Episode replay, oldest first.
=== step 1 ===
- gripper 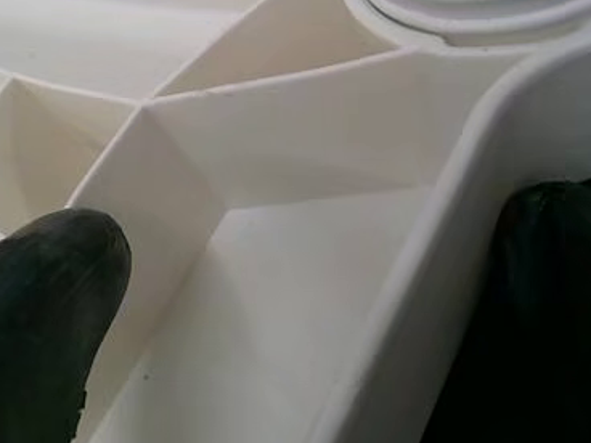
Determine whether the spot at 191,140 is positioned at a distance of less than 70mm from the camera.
no
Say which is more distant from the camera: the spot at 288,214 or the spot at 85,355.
the spot at 288,214
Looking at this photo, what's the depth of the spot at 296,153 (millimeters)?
114mm
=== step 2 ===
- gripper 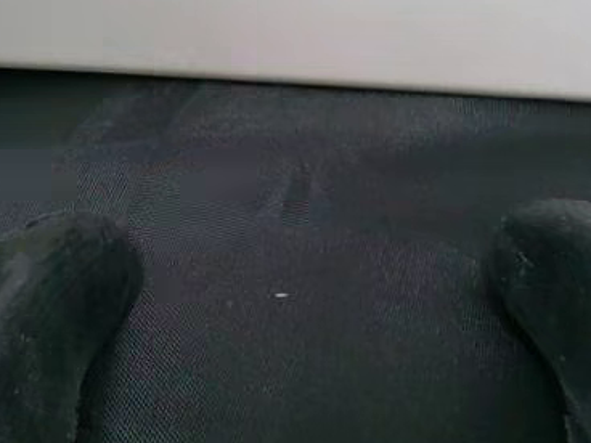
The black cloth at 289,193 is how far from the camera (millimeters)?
116mm
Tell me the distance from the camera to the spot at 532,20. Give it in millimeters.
109mm
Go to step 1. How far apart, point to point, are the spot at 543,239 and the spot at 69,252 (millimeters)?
61mm
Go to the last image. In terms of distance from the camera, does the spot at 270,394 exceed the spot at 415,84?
no
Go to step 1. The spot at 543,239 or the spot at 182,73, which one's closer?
the spot at 543,239
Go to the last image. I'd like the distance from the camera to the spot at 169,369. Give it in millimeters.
96mm
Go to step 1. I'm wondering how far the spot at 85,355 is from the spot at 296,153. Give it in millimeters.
51mm
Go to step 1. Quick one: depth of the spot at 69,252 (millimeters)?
81mm
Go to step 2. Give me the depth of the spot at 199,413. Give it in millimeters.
93mm
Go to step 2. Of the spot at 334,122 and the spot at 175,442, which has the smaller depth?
the spot at 175,442
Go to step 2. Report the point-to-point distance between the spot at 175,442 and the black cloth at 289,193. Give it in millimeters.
46mm
